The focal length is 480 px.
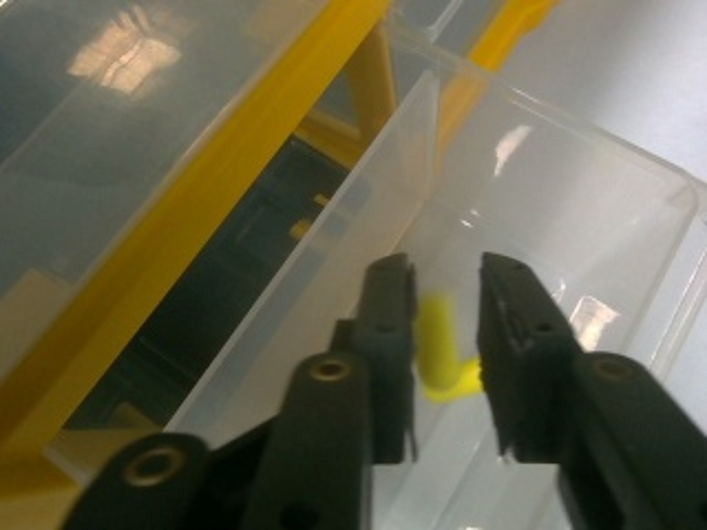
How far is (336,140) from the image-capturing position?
0.194 m

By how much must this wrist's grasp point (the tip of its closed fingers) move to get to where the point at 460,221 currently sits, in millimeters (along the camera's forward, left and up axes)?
(93, -27, 26)

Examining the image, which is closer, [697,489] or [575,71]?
[697,489]

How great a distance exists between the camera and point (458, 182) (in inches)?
8.26

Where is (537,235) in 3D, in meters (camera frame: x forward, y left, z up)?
(0.199, -0.079, 0.013)

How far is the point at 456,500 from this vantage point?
17.5 centimetres

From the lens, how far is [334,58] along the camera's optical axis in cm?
10.5

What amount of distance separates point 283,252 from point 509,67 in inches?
5.54

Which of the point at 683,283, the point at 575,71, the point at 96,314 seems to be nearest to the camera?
the point at 96,314

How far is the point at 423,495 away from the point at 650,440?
0.145 metres

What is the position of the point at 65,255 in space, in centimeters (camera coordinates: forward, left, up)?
(8.8, 5.0, 0.2)

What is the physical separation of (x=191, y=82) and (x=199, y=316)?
0.413ft

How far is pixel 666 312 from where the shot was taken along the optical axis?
18.5 cm

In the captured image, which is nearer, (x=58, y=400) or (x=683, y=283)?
(x=58, y=400)

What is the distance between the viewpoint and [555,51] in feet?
0.743

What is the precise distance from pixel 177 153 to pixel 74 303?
3.2cm

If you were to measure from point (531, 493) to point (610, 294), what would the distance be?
8.5cm

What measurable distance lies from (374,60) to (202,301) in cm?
12.3

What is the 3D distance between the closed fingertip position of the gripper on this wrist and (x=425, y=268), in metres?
0.091

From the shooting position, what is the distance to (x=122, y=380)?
19.8 centimetres

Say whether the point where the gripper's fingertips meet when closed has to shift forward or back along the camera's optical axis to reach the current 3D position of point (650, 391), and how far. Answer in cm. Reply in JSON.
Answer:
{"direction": "back", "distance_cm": 5.5}

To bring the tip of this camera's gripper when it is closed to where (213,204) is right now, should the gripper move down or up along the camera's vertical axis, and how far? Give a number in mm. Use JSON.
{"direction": "up", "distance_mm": 19}

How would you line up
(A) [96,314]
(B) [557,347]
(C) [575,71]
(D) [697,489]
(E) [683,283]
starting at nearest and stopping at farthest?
1. (D) [697,489]
2. (B) [557,347]
3. (A) [96,314]
4. (E) [683,283]
5. (C) [575,71]

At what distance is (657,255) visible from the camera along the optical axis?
191mm

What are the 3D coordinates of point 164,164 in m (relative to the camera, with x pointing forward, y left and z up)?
(0.091, 0.034, 0.018)

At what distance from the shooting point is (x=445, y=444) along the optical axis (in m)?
0.181
